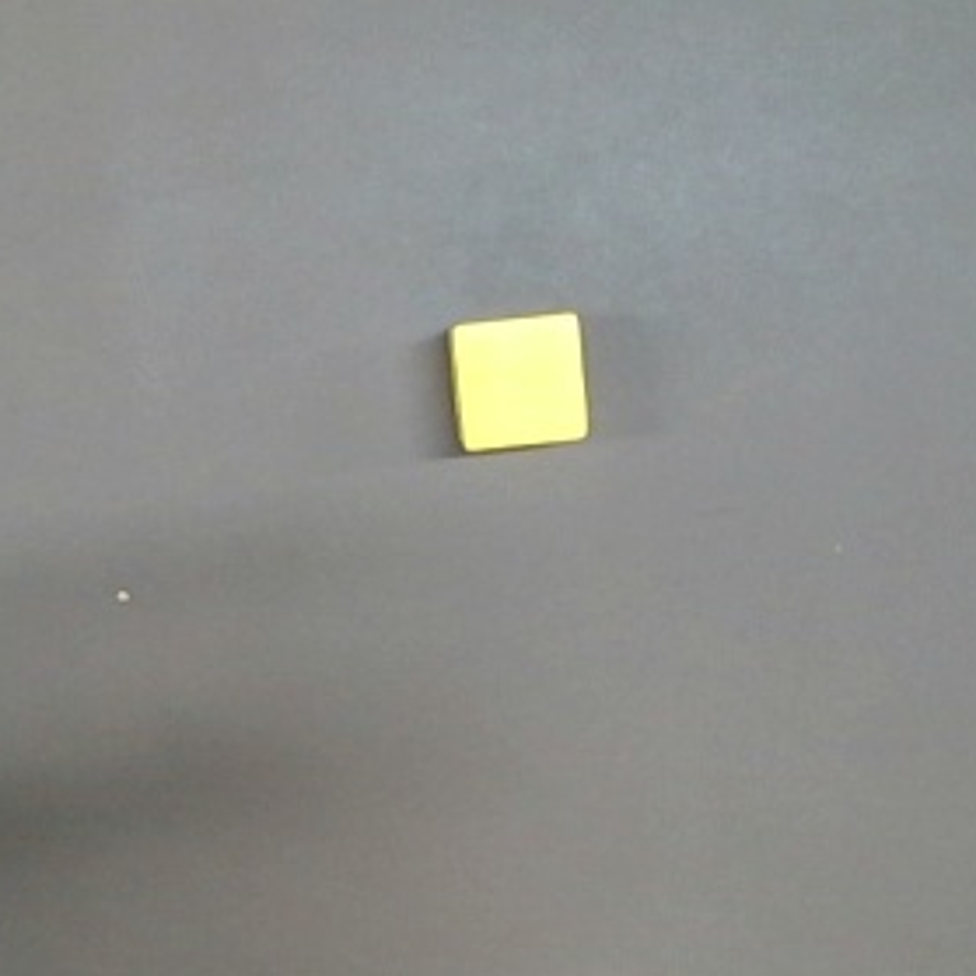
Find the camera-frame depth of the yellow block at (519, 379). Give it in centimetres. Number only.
52.9
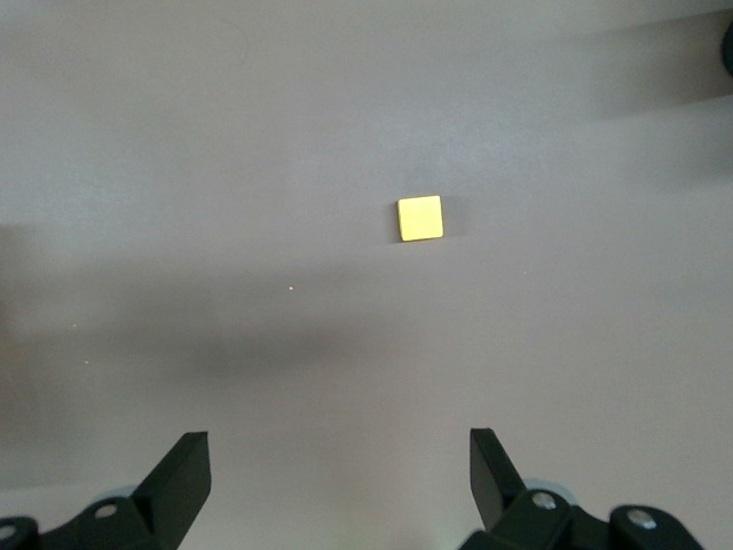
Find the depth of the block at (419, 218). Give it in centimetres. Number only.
52.9
